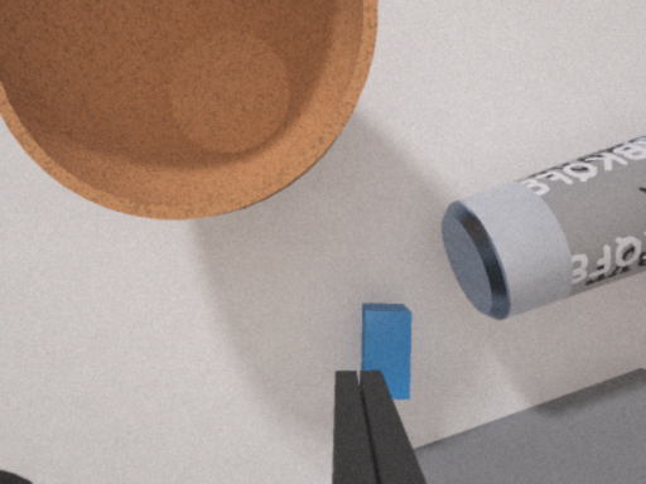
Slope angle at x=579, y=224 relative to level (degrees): 8
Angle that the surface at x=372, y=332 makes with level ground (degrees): 0
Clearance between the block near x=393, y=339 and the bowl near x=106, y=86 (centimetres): 7
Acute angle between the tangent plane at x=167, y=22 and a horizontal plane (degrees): 52
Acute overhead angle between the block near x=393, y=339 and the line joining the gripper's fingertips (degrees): 88
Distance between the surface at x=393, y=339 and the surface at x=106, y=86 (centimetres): 17
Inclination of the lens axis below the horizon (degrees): 88
